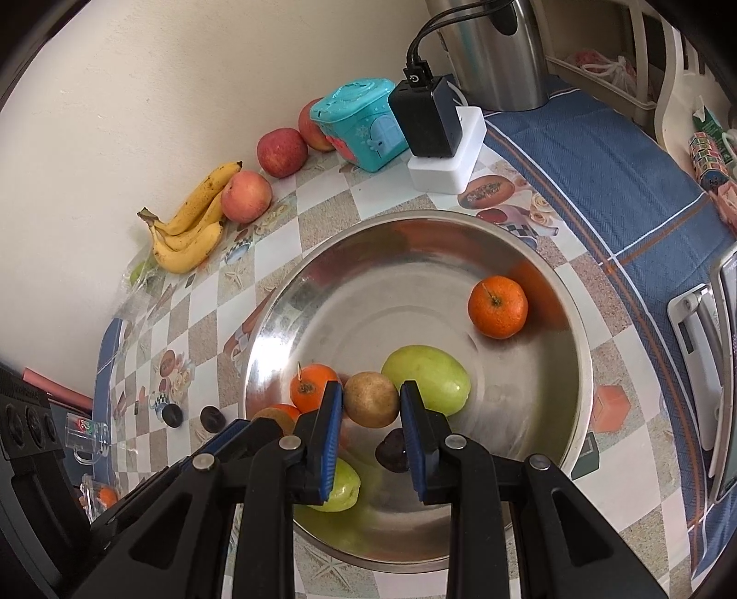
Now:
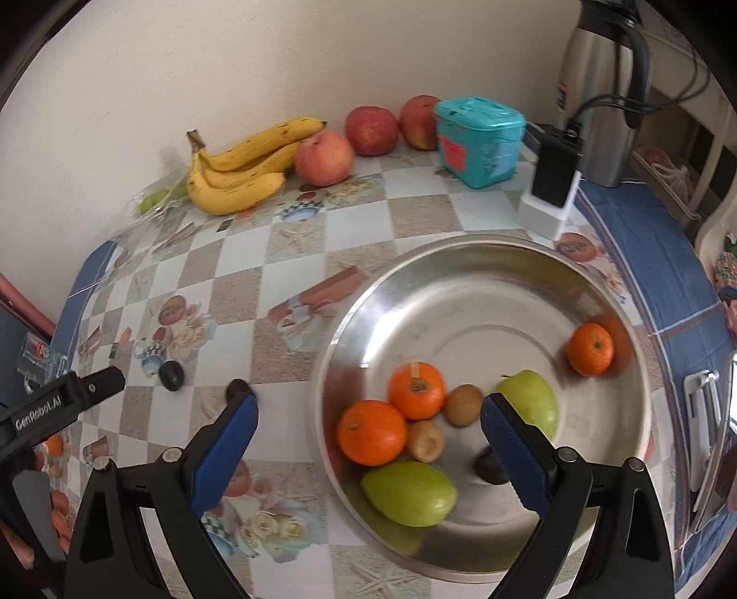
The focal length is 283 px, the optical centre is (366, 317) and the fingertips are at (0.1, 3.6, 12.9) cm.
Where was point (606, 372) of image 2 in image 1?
[525, 330]
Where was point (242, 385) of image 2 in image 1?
[214, 411]
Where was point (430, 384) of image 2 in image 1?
[316, 383]
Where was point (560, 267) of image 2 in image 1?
[445, 226]
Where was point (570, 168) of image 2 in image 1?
[434, 114]
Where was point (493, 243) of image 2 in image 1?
[367, 228]
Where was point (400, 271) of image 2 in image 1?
[291, 286]
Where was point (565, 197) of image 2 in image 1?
[452, 145]
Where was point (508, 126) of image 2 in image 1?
[373, 100]
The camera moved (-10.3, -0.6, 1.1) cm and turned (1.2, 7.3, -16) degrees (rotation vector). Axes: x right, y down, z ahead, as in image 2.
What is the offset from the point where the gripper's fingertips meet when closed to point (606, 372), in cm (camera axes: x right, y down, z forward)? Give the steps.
In image 1: (525, 330)
Lens distortion: too large to triangulate
Depth ≈ 14.9 cm
Right of the camera ≈ 17.6 cm
Down from the camera ≈ 4.1 cm
Offset = (right, down, depth) - fingertips = (17.6, 4.1, 14.9) - (0.1, 3.6, 12.9) = (17.5, 0.5, 2.0) cm
Would the fingertips close on that exact spot? no
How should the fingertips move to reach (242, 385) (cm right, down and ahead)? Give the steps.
In image 1: (214, 411)
Lens distortion: too large to triangulate
Depth ≈ 19.9 cm
Right of the camera ≈ -9.6 cm
Down from the camera ≈ 5.3 cm
Offset = (right, down, depth) - fingertips = (-9.6, 5.3, 19.9) - (0.1, 3.6, 12.9) = (-9.7, 1.7, 7.0) cm
Would the fingertips close on that exact spot? no
